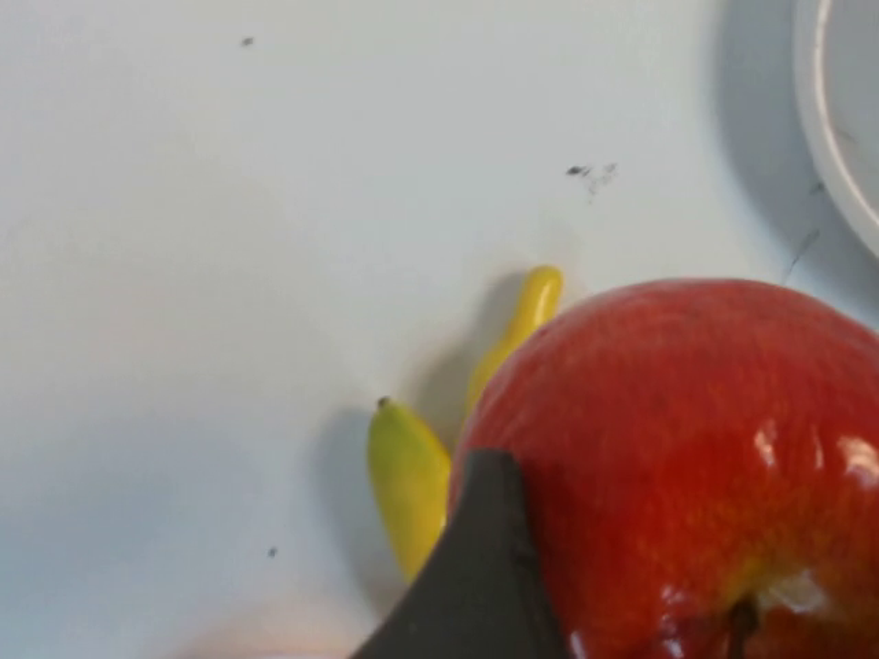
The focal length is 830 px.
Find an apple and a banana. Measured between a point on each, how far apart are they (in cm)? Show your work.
Apple: pixel (684, 508), depth: about 10.1 cm
Banana: pixel (409, 463), depth: about 27.8 cm
Difference in the image plane: about 4.4 cm
Depth difference = 27.8 - 10.1 = 17.7 cm
Straight-line distance = sqrt(difference in the image plane^2 + depth difference^2) = sqrt(4.4^2 + 17.7^2) = 18.2 cm
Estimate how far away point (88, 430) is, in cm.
32.8
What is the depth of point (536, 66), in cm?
29.1
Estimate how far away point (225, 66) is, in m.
0.31
